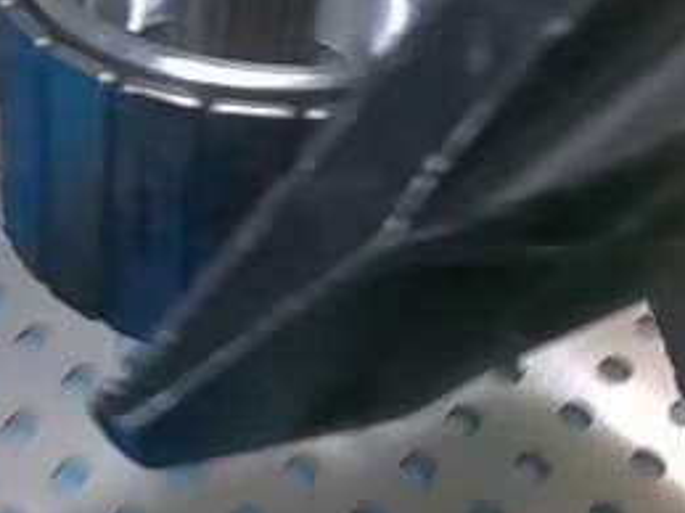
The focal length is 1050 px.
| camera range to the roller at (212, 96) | 71 mm |
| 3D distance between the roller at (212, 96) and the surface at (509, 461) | 144 mm |
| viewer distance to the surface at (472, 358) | 65 mm |
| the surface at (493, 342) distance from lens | 64 mm |
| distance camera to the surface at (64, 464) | 192 mm |
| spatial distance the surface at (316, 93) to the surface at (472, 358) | 20 mm |
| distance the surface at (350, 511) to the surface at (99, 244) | 125 mm |
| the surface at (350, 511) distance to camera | 191 mm |
